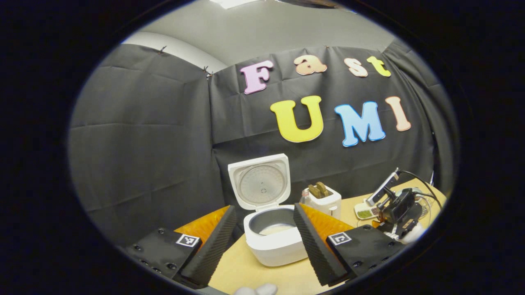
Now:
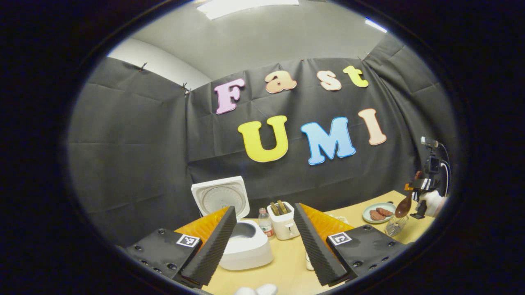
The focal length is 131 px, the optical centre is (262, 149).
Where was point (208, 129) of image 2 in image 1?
[237, 109]
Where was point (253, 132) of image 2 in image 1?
[287, 112]
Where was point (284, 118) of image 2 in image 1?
[319, 98]
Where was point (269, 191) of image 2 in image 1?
[303, 174]
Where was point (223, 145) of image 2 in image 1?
[253, 125]
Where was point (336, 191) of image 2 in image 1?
[366, 175]
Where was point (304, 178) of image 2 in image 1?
[338, 160]
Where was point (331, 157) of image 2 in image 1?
[364, 140]
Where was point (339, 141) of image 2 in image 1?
[370, 124]
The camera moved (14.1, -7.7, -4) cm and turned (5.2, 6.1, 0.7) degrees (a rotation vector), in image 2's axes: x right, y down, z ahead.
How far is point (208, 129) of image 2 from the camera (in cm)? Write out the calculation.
Match in image 1: (237, 109)
Lens distortion: too large to triangulate
Depth by eye: about 104.2 cm
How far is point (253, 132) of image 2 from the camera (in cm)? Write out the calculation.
Match in image 1: (287, 112)
Lens distortion: too large to triangulate
Depth by eye: about 93.9 cm
